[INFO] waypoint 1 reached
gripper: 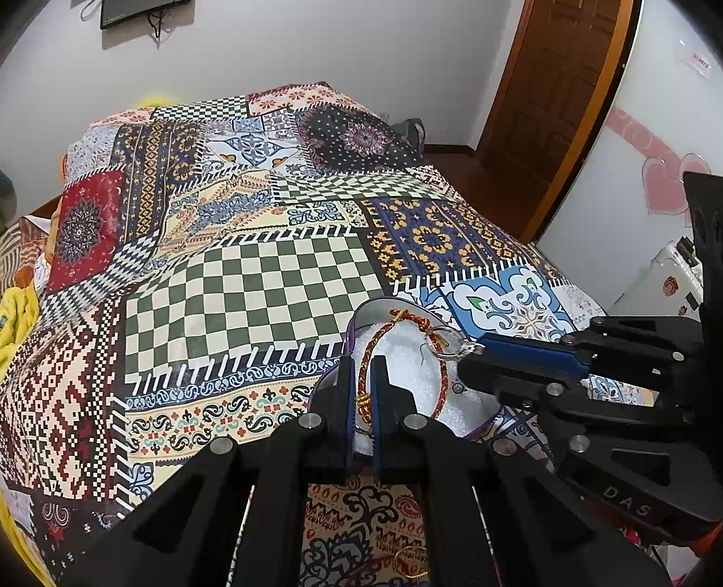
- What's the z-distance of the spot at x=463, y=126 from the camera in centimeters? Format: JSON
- {"result_cm": 179.0}
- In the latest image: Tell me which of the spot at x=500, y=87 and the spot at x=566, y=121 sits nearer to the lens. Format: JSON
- {"result": "spot at x=566, y=121"}
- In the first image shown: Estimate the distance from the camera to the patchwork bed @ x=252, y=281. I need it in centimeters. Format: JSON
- {"result_cm": 19.9}
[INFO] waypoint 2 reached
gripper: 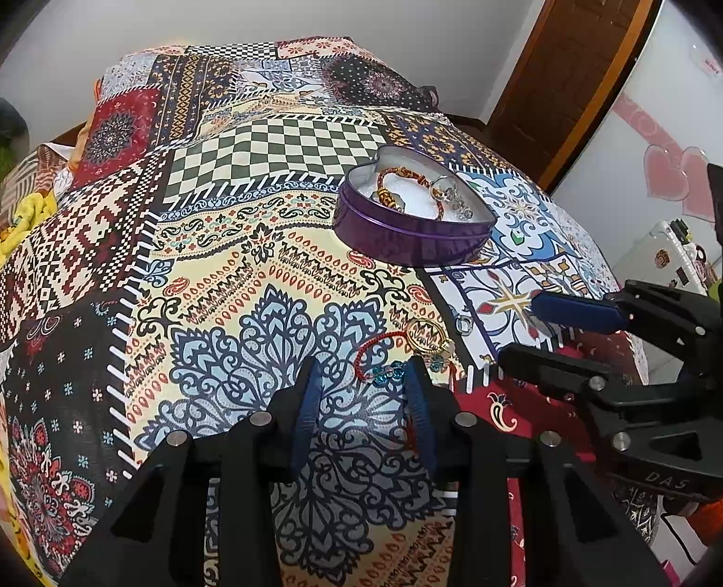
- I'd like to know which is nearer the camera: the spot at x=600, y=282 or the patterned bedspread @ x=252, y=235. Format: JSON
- {"result": "patterned bedspread @ x=252, y=235"}
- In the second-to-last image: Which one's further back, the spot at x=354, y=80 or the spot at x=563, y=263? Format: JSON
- {"result": "spot at x=354, y=80"}
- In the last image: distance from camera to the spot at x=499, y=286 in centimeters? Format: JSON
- {"result_cm": 16.9}
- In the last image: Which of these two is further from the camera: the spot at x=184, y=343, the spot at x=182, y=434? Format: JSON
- {"result": "spot at x=184, y=343"}
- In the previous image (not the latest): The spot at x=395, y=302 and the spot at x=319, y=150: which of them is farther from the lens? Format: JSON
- {"result": "spot at x=319, y=150"}
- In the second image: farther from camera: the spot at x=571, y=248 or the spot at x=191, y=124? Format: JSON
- {"result": "spot at x=191, y=124"}
